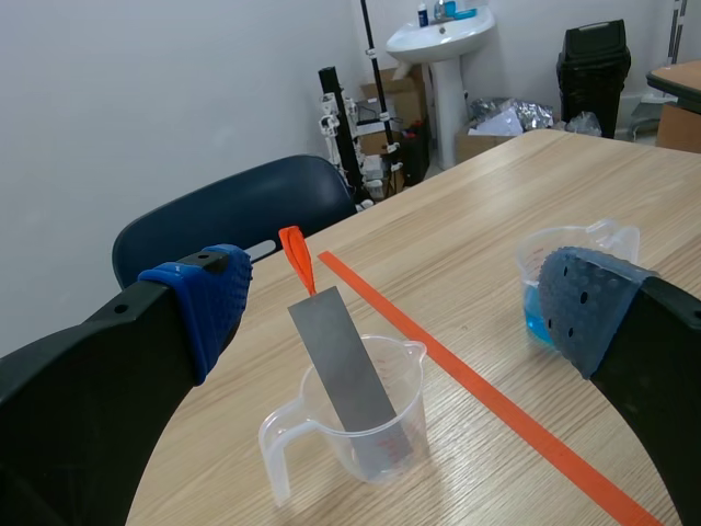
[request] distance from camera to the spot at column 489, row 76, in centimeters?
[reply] Looks like 244.5 centimeters.
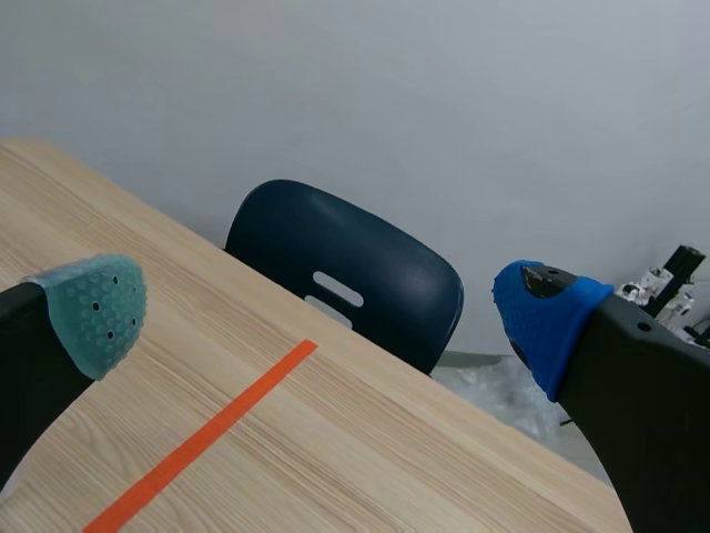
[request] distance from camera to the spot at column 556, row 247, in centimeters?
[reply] Looks like 149.7 centimeters.
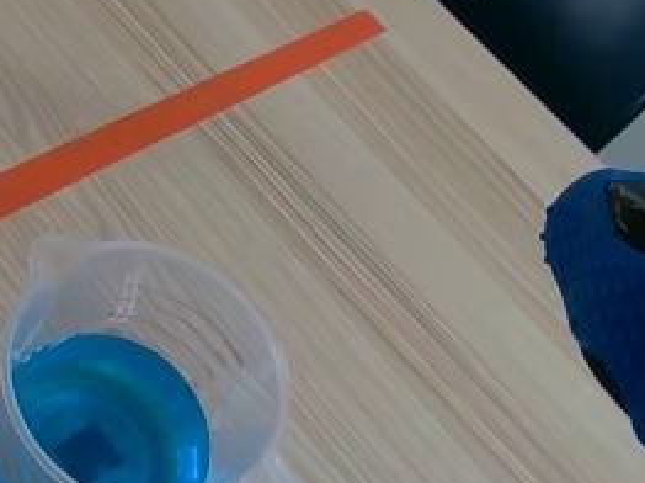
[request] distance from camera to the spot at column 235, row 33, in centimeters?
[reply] Looks like 53.7 centimeters.
